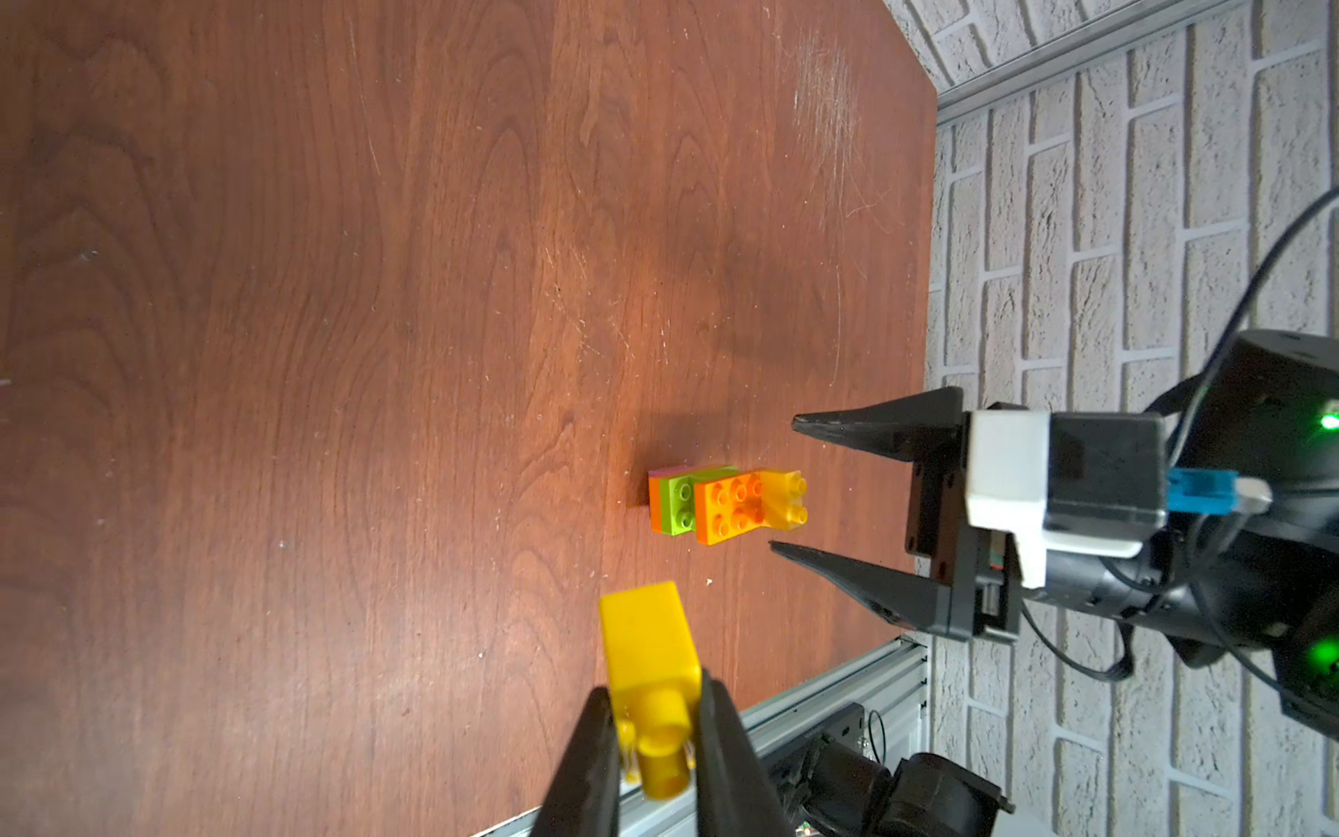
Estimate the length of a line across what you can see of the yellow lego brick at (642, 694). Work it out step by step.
True span ~ 1.4 cm
Opposite edges: (611, 700), (700, 684)
Span in pixels = sqrt((700 - 611)**2 + (700 - 684)**2) = 90 px
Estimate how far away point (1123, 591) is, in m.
0.23
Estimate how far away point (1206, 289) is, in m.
0.49
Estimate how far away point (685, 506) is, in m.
0.28
